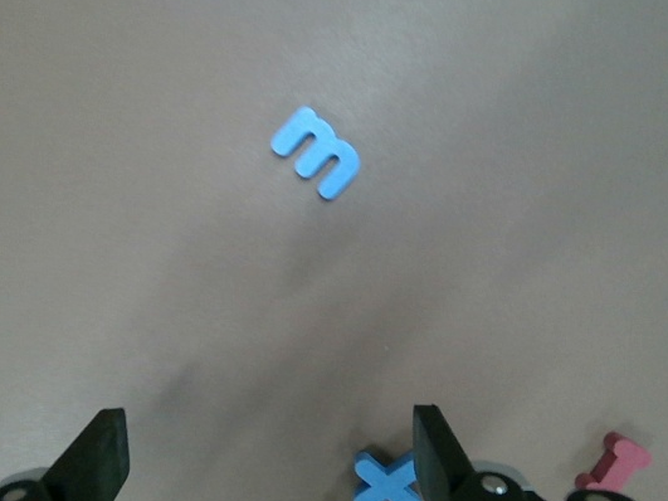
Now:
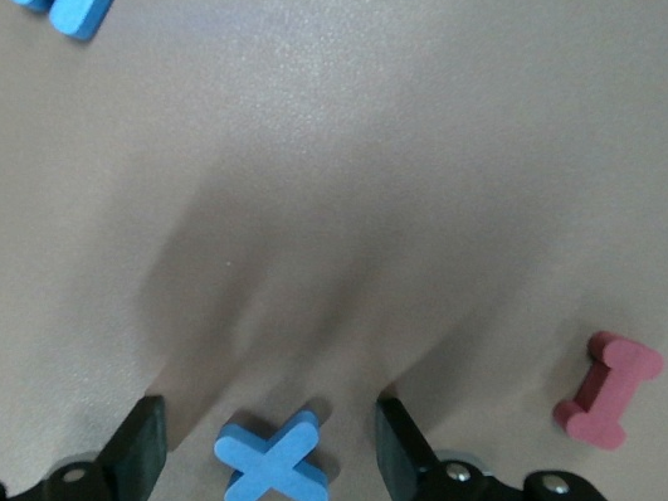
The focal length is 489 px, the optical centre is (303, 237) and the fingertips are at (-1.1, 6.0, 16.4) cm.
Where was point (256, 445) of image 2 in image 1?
[382, 469]
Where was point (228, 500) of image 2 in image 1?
out of view
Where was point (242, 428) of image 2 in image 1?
[371, 456]
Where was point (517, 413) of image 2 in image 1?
[551, 477]
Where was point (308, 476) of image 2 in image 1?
[413, 495]
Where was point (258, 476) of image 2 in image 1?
[380, 490]
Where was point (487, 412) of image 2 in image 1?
[531, 472]
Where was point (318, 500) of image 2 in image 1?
out of view
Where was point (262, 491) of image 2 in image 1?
[380, 500]
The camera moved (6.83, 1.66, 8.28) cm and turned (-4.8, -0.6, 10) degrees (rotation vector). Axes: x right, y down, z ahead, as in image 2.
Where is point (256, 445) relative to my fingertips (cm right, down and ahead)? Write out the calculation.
Match in image 1: (382, 469)
Lens distortion: small
Without the rotation = (382, 469) rotated by (4.8, 0.6, -10) degrees = (419, 404)
Shift in x = 419 - 256 = 163 px
Pixels from centre = 419 - 303 = 116 px
Depth = (focal length * move right - pixels from centre * move ahead) / shift = (489 * 6.83 - 116 * 8.28) / 163 = (3339.87 - 960.48) / 163 = 2379.39 / 163 = 14.6 cm
Right of the camera = (x - centre x) * depth / focal length = (256 - 303) * 14.6 / 489 = -1.4 cm
Down from the camera = (y - centre y) * depth / focal length = (445 - 237) * 14.6 / 489 = 6.2 cm
From the fingertips = (right, down, depth) - fingertips = (-1.4, 6.2, 14.6) - (-1.1, 6.0, 16.4) = (-0.3, 0.2, -1.8) cm
Would closing now pinch that exact spot? yes
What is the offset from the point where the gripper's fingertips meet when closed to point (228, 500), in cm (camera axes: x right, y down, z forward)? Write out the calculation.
Match in image 1: out of view, so can't triangulate
Estimated depth ~ 14.6 cm
Right of the camera = (x - centre x) * depth / focal length = (228 - 303) * 14.6 / 489 = -2.2 cm
Down from the camera = (y - centre y) * depth / focal length = (500 - 237) * 14.6 / 489 = 7.9 cm
From the fingertips = (right, down, depth) - fingertips = (-2.2, 7.9, 14.6) - (-1.1, 6.0, 16.4) = (-1.1, 1.9, -1.8) cm
Would closing now pinch that exact spot? maybe
